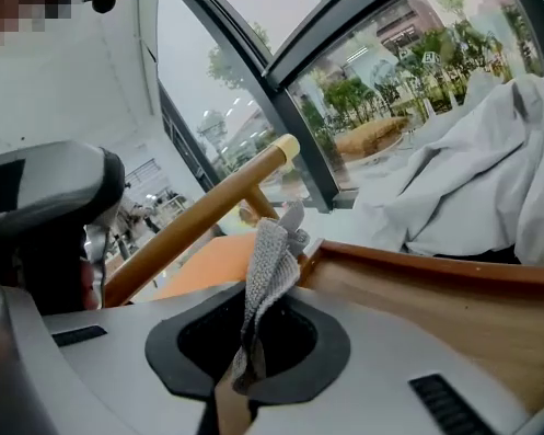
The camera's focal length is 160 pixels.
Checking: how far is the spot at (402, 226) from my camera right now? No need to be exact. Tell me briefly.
It's about 1 foot away.

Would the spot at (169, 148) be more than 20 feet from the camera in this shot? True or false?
False

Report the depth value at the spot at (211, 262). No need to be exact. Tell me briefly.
It's 2 feet away.

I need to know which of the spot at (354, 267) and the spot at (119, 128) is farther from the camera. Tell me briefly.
Probably the spot at (119, 128).

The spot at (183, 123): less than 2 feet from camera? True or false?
False

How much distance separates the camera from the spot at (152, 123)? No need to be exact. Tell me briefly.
The depth is 8 feet.

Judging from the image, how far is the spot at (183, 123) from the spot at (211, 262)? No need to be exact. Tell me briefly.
Just about 6 feet.

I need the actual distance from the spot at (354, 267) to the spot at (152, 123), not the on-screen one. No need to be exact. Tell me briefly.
It comes to 12 feet.

